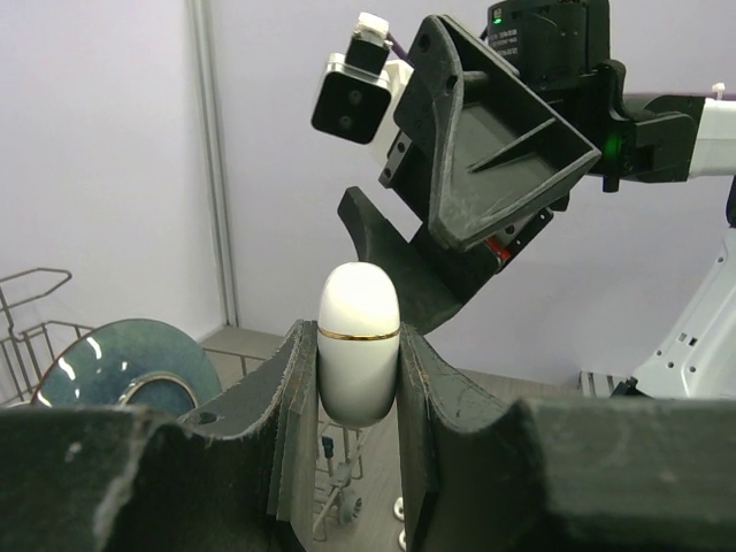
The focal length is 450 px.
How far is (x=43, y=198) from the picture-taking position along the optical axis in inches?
24.28

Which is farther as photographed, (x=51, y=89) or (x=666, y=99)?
(x=51, y=89)

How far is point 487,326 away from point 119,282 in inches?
24.96

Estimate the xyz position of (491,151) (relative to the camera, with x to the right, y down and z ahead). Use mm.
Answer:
(49, -51, 179)

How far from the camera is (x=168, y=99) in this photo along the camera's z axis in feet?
2.593

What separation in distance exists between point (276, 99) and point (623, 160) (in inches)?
27.11

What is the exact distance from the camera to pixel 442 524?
6.5cm

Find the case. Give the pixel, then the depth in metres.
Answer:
(358,340), 0.115 metres

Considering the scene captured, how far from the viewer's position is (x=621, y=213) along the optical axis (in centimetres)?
68.0

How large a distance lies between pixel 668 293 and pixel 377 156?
2.018ft

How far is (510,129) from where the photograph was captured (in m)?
0.195

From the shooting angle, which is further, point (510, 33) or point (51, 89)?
point (51, 89)

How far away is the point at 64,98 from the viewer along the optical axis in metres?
0.625

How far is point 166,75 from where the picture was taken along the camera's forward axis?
781 millimetres

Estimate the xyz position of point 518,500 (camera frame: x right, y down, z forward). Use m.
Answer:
(0.013, 0.019, 0.039)

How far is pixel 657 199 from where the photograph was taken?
2.162ft

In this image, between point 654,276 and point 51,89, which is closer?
point 51,89

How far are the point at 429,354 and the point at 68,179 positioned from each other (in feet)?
2.354
